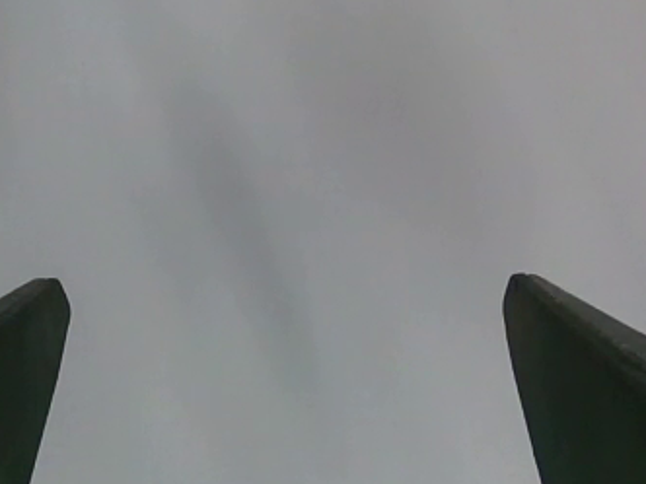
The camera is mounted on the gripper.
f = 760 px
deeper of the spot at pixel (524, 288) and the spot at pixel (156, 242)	The spot at pixel (156, 242).
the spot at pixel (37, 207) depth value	36.4 centimeters.
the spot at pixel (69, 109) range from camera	36.0 centimeters.
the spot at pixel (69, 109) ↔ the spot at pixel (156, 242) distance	7.9 centimeters.
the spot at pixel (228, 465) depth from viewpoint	34.7 centimeters.
